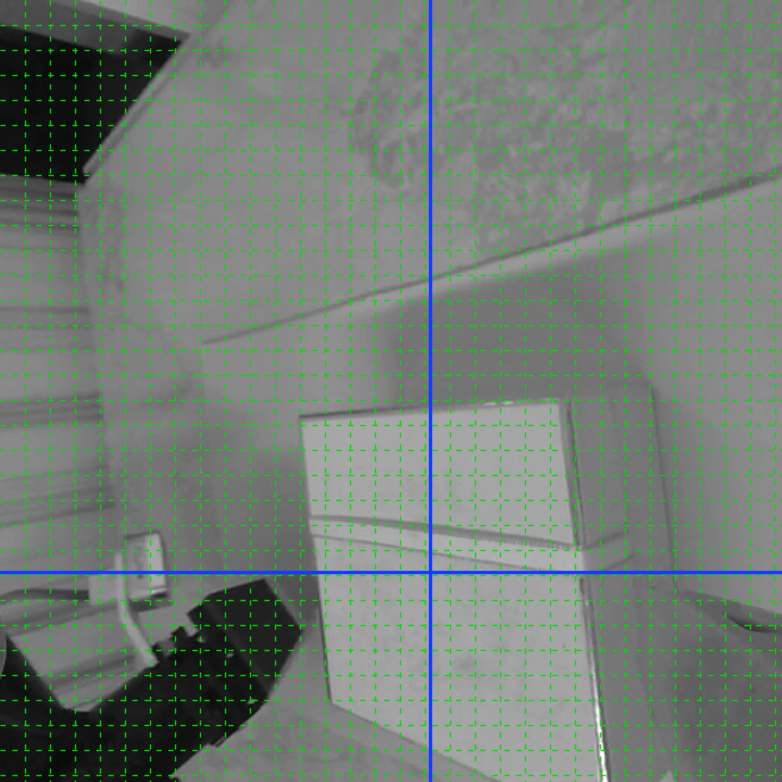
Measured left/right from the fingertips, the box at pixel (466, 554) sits 57 mm to the right.
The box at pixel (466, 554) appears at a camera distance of 250 mm.
